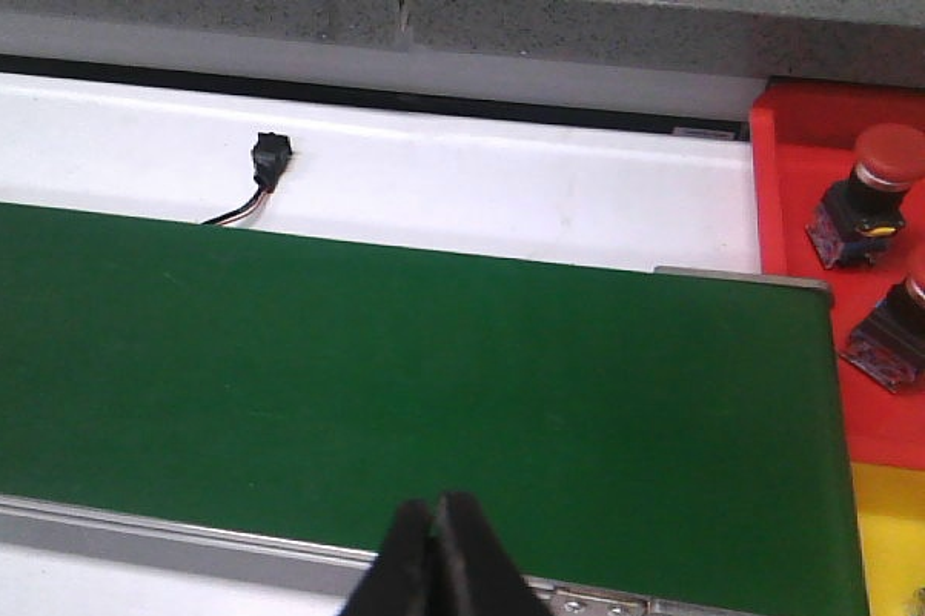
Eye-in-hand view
(1) Do we move right or left to line up with the red tray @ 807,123?
Solution: right
(2) From the camera, how far is the red tray? Use m.
Solution: 0.463
(3) Am I supposed to move up or down in my camera frame to point at the red button @ 888,149?
Solution: up
(4) The red button @ 888,149: how far in front of the fingers, along the direction the hand points? Use m.
Solution: 0.283
(5) Does the end effector need a leftward or rightward shift to align with the red button @ 888,149?
Solution: right
